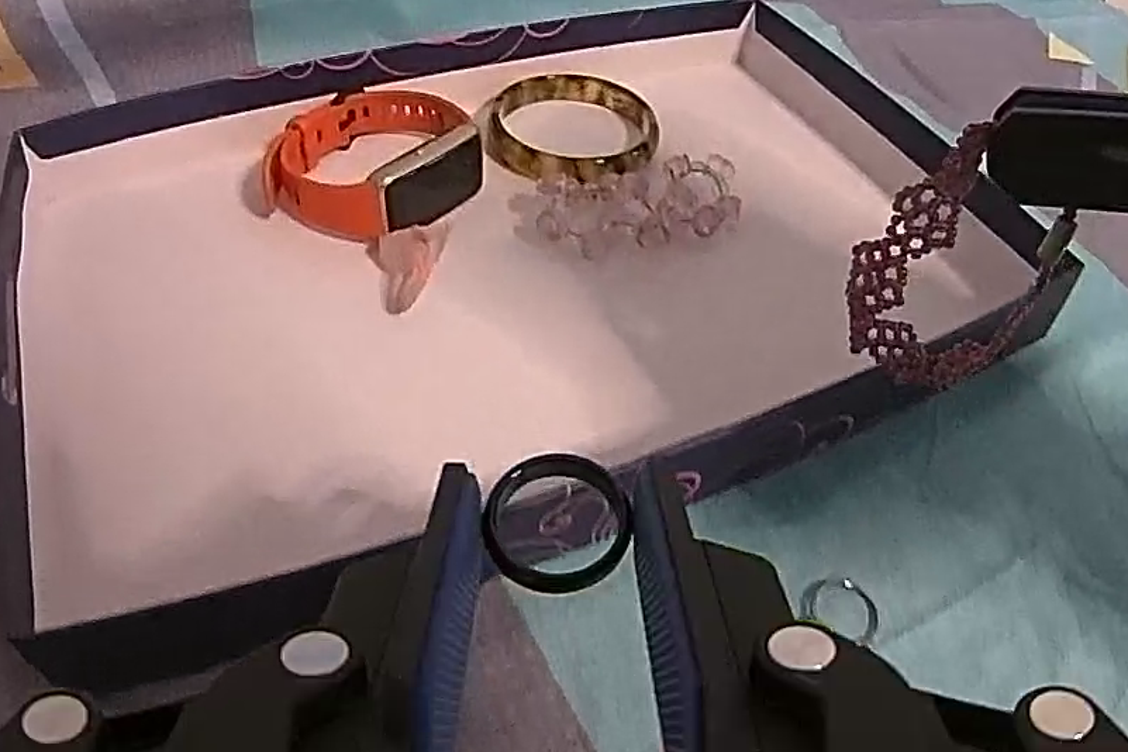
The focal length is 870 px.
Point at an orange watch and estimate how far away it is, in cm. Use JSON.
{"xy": [438, 175], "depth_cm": 26.2}
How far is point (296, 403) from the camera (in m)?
0.213
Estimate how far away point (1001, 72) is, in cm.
39.2
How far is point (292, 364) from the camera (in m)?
0.222
